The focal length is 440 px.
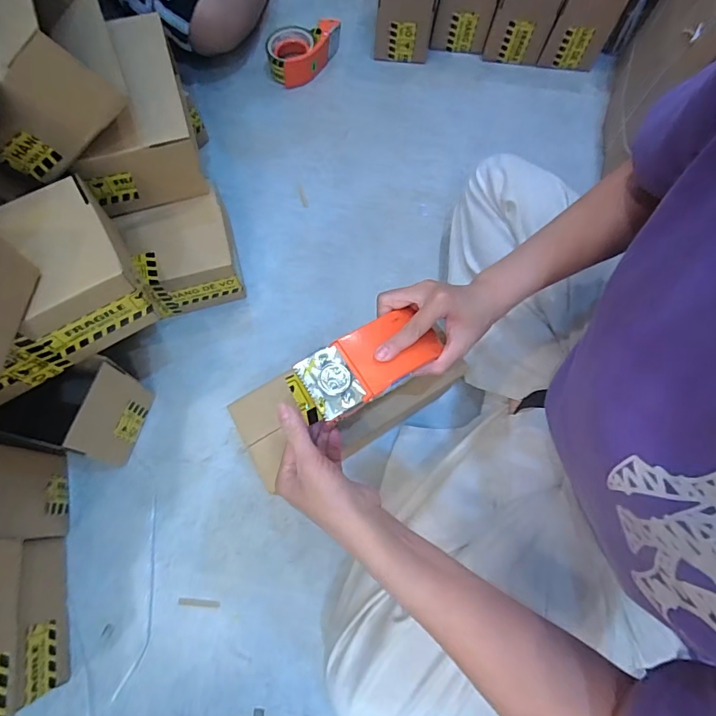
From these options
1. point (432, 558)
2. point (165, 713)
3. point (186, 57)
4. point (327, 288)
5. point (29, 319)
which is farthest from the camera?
point (186, 57)

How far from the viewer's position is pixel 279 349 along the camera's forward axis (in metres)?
0.656

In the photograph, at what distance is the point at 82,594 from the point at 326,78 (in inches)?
36.73

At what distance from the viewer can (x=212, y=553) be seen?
1.853ft

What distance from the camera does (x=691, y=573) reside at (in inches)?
9.00

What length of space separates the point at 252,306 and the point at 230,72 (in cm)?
52.8

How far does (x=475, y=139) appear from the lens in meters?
0.806

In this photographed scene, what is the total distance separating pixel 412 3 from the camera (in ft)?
2.428

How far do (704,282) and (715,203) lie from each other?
4.3 centimetres

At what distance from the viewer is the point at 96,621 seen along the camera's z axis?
0.536 m

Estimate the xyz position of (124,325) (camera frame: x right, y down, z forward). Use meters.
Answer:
(-0.256, -0.037, 0.462)

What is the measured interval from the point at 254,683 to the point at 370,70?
1.017 metres

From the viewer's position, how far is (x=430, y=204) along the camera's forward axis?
73.8 centimetres

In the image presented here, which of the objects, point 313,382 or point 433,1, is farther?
point 433,1

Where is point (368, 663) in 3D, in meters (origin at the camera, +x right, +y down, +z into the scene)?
(0.007, 0.278, 0.429)

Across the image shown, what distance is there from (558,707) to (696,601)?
12.9 cm

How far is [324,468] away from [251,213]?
53.7cm

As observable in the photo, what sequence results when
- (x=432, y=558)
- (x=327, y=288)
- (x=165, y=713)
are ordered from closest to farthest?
(x=432, y=558)
(x=165, y=713)
(x=327, y=288)

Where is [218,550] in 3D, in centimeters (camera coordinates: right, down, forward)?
(-17.9, 24.0, 56.6)

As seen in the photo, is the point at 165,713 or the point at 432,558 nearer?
the point at 432,558

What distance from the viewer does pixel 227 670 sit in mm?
533

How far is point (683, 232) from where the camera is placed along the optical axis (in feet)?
0.879

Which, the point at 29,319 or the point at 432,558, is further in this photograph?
the point at 29,319
